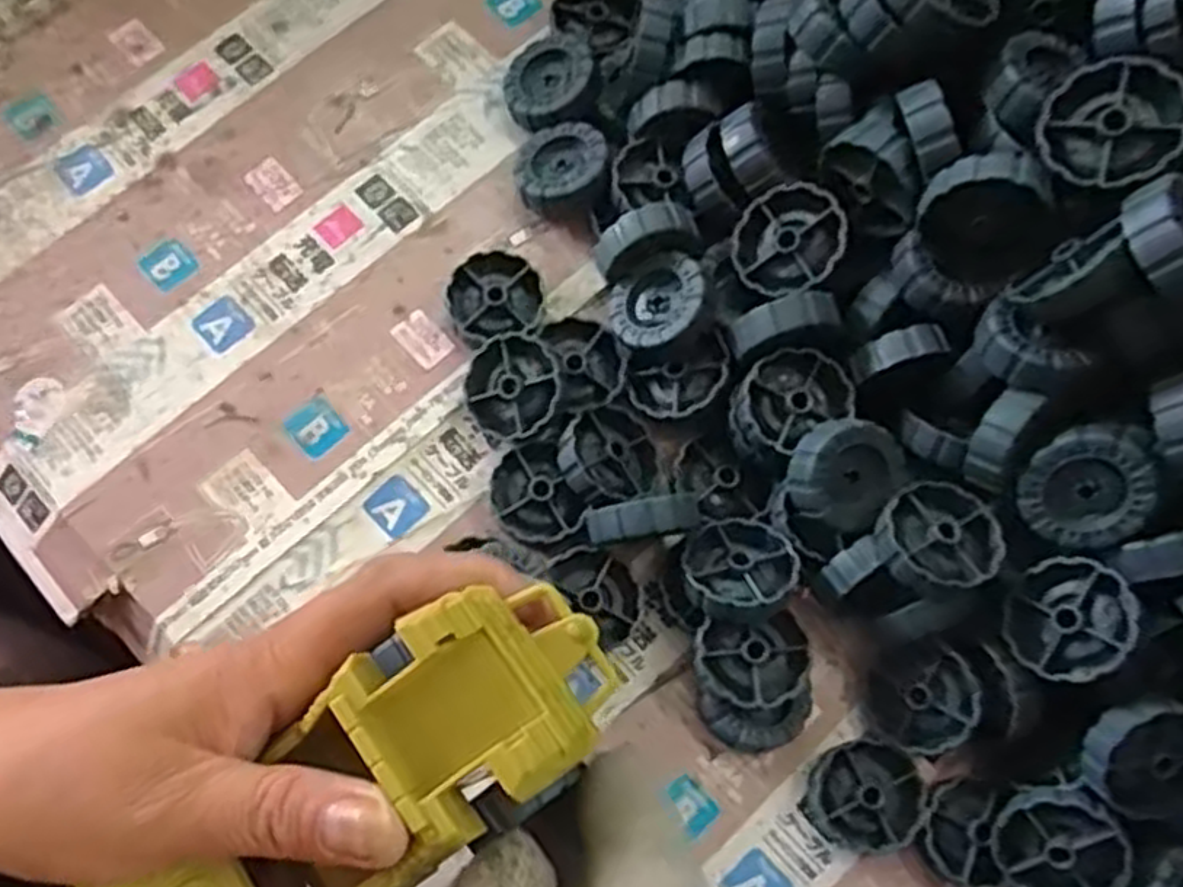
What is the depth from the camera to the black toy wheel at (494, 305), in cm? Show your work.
Edge pixels: (445, 299), (544, 299)
True size across the line of sight ≈ 3.9 cm
Size in pixels = 544 - 445 = 99 px
Focal length ≈ 970 px
Depth = focal length · true size / size in pixels = 970 · 3.9 / 99 = 38.2 cm
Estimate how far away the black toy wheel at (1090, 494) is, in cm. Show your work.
Edge pixels: (1014, 486), (1166, 486)
True size across the line of sight ≈ 4.9 cm
Size in pixels = 1166 - 1014 = 152 px
Depth = focal length · true size / size in pixels = 970 · 4.9 / 152 = 31.3 cm
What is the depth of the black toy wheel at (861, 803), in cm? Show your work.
Edge pixels: (801, 799), (922, 799)
True size across the line of sight ≈ 4.3 cm
Size in pixels = 922 - 801 = 121 px
Depth = focal length · true size / size in pixels = 970 · 4.3 / 121 = 34.5 cm
